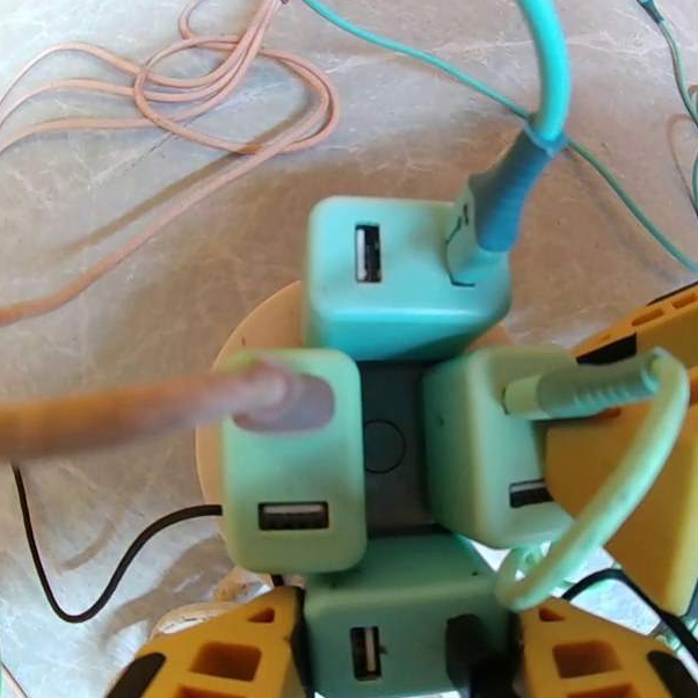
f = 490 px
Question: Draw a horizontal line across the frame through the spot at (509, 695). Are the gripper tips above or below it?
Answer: above

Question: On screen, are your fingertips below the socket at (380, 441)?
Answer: yes

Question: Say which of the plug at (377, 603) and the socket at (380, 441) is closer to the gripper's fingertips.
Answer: the plug

